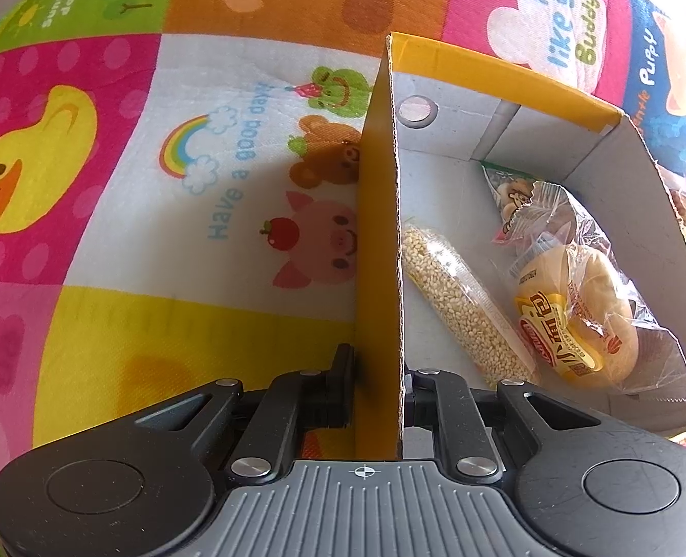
In this image, is the spot at pixel x=539, y=471 over 23 mm away from the camera? True or false? -> true
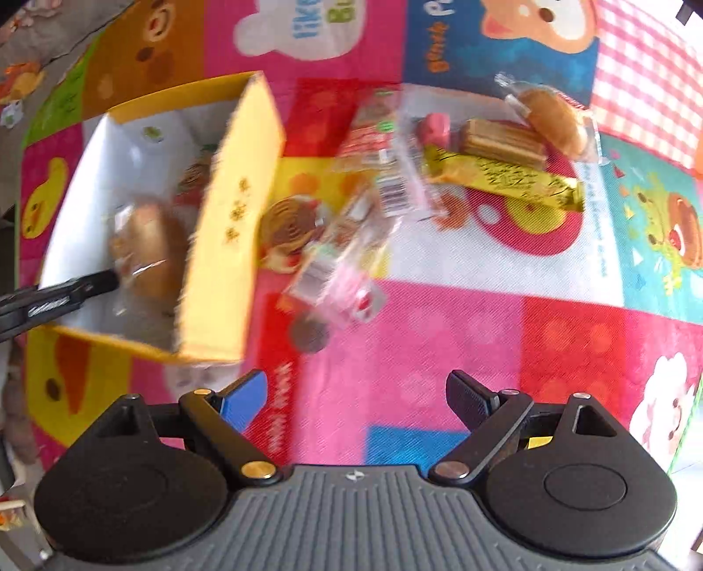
In this image, is the spot at pixel x=268, y=239 over 100 mm away from the camera? True or false? -> true
